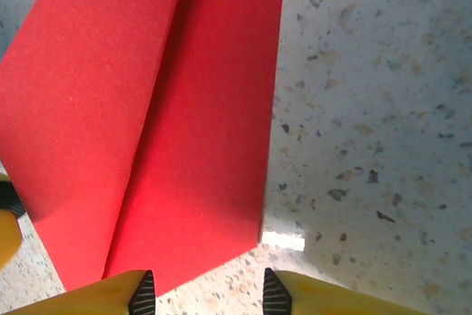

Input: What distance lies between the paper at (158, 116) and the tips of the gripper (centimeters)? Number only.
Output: 6
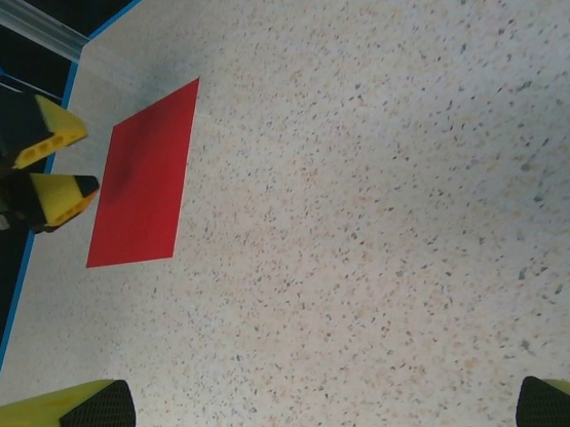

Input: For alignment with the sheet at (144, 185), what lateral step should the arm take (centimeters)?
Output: 20 left
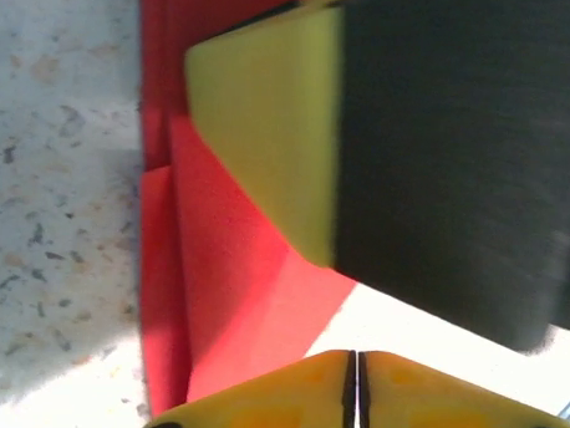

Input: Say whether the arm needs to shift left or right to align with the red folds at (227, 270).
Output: left
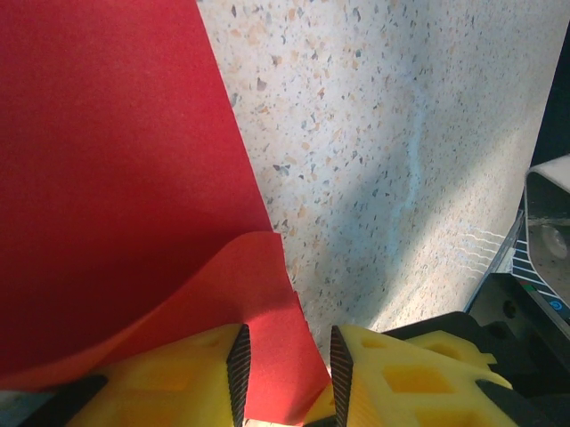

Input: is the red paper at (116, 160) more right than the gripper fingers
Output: No
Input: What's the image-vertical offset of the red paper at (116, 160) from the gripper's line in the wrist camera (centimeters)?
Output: 5 up
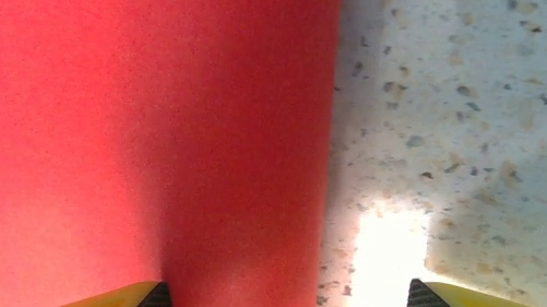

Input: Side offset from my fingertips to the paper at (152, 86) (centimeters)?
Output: 3 left
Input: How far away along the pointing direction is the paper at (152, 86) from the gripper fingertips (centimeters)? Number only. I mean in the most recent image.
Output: 2
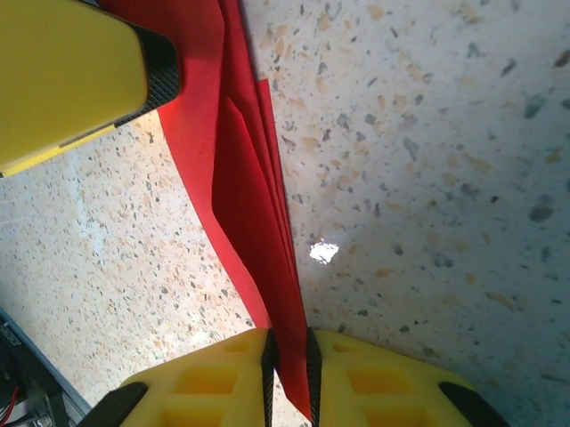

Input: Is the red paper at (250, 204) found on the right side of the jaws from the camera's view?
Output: No
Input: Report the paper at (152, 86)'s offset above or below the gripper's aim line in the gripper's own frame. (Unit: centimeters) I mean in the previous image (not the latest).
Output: 4 up
